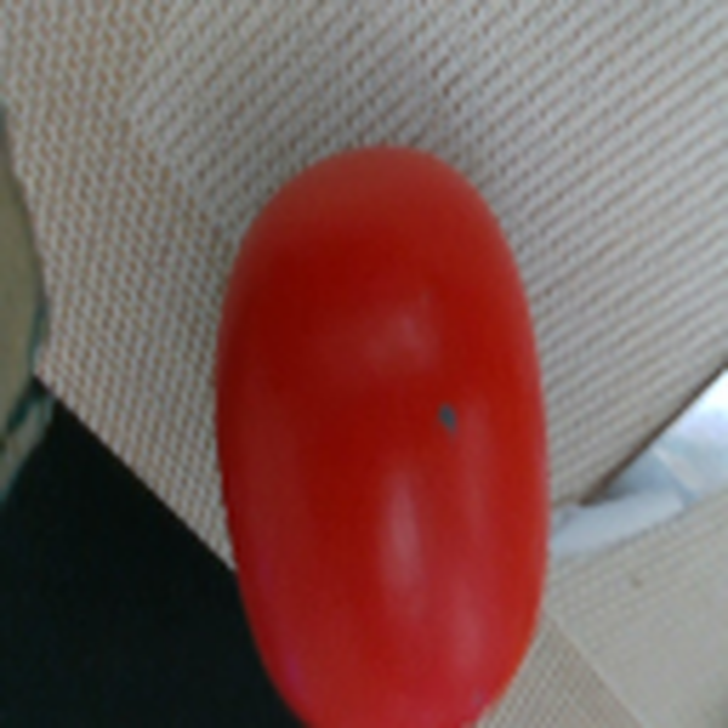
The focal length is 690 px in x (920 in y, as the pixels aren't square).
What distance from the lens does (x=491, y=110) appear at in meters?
0.101

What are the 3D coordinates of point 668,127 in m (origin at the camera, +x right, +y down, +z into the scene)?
(0.045, -0.027, 0.104)

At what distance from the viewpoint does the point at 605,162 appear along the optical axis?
4.11 inches

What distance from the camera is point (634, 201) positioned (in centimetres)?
10.7

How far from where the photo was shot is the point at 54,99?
10.2cm

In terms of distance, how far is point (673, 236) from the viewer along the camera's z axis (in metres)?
0.110

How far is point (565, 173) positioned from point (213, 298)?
0.058 meters

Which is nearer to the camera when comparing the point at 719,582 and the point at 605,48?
the point at 605,48

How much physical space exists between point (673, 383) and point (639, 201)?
0.088ft

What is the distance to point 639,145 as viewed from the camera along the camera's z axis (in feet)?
0.342

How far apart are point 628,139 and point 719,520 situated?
0.201 feet

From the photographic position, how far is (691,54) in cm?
10.0

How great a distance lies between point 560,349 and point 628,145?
0.086 ft

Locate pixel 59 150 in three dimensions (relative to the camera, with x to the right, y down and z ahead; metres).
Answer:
(-0.046, -0.025, 0.105)

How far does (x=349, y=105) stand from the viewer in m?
0.102

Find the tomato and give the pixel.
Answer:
[378,429]
